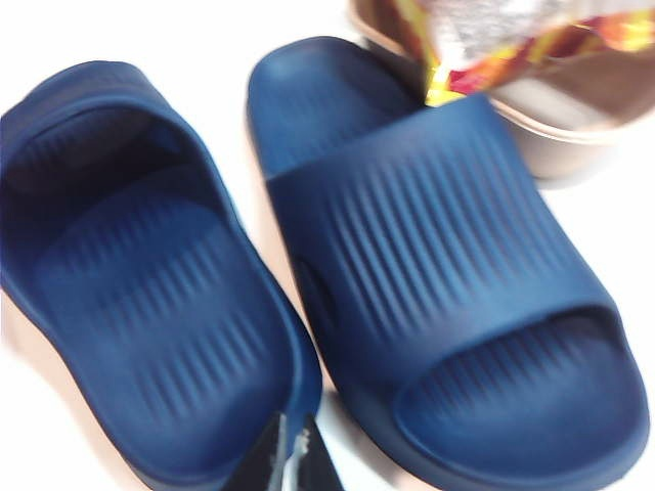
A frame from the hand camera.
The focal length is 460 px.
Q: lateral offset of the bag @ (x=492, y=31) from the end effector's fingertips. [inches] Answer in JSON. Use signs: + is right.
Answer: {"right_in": 2.7}
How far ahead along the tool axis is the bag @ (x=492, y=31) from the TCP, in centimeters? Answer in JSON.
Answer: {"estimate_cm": 14.2}
